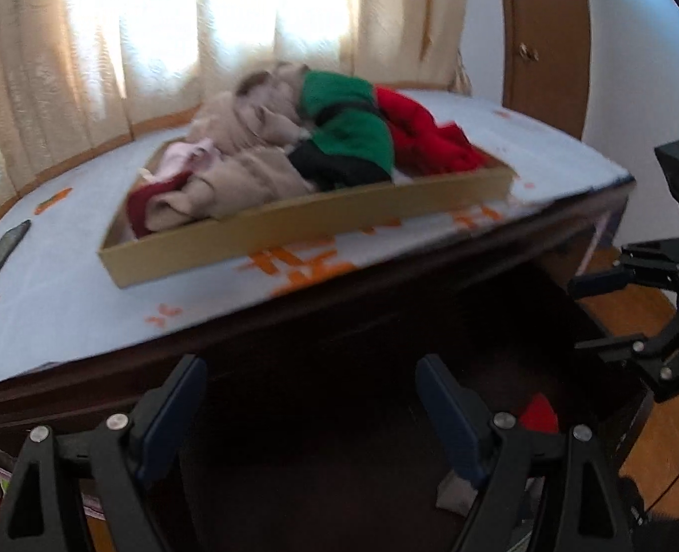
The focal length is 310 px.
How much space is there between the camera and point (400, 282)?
170 millimetres

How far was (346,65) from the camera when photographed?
1.931ft

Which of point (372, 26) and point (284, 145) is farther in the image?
point (372, 26)

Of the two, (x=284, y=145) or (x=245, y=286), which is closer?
(x=245, y=286)

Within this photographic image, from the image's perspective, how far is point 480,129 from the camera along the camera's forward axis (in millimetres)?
395

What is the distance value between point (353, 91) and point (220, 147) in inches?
5.18

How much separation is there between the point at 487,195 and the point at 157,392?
0.238 m

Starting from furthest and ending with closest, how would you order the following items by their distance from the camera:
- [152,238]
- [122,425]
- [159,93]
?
[159,93]
[152,238]
[122,425]

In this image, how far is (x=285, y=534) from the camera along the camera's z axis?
169 mm

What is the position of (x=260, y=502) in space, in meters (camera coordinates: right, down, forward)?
(-0.058, 0.182, 0.189)

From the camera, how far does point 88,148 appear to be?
0.438 meters

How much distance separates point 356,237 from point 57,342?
20.0cm

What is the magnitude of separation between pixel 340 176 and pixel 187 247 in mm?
105

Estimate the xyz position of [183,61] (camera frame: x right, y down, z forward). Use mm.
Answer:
(-295, -428, 430)

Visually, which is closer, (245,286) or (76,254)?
(245,286)

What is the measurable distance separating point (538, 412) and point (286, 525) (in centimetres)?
23.3

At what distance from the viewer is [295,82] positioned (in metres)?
0.219

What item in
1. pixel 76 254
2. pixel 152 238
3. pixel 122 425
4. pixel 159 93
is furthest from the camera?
pixel 159 93

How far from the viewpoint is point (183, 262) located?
16.2cm

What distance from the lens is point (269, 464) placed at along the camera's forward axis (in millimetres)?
217

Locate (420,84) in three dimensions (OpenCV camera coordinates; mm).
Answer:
(230, -512, 683)

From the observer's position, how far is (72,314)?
137mm

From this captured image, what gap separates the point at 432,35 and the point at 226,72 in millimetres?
521
